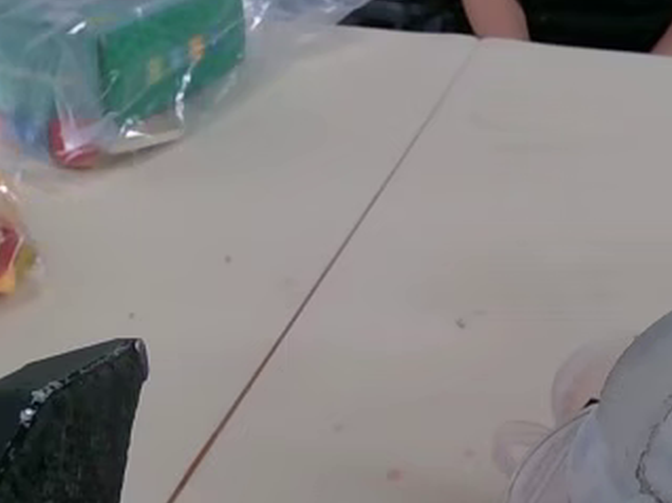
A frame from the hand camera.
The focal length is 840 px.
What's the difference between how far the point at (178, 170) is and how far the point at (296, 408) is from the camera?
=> 0.199 metres
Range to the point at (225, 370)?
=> 0.395 metres
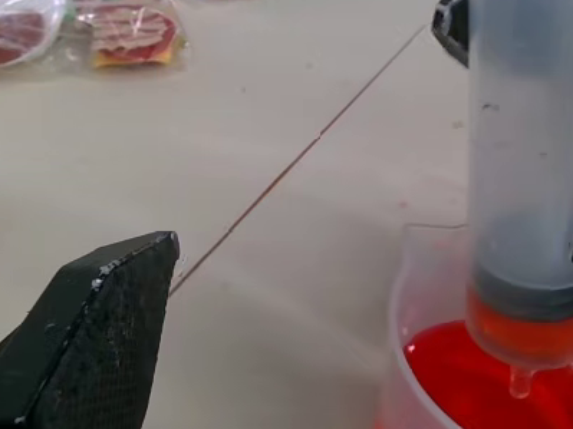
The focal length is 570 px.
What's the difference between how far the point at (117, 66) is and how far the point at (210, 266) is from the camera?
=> 0.154 metres
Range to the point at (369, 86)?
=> 0.462 metres
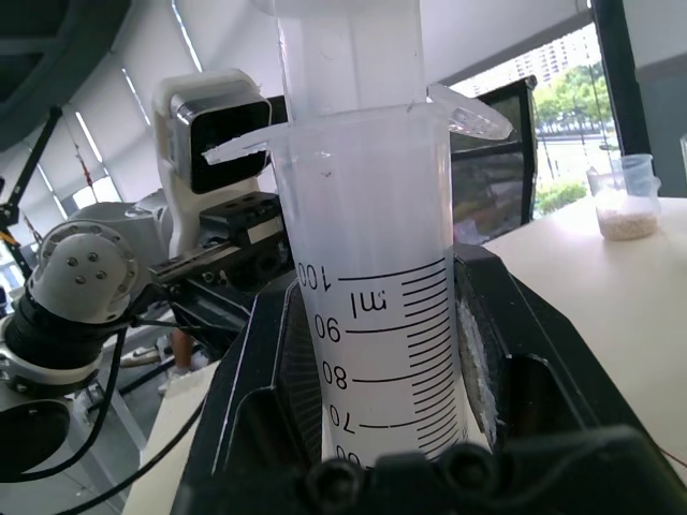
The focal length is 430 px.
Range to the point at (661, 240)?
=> 0.532 metres
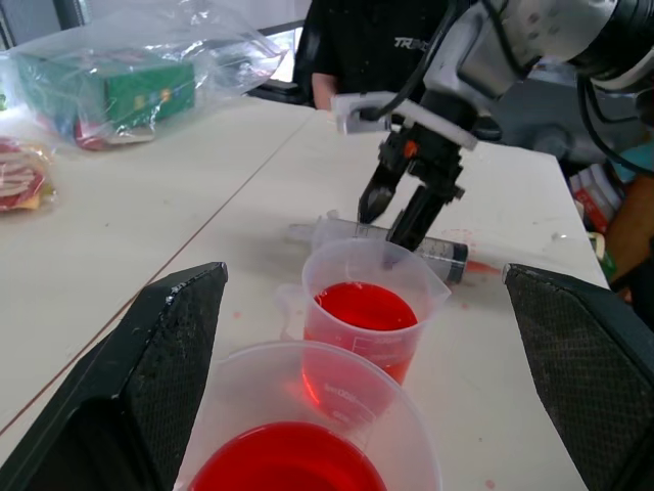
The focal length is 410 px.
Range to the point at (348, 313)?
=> 0.248 metres
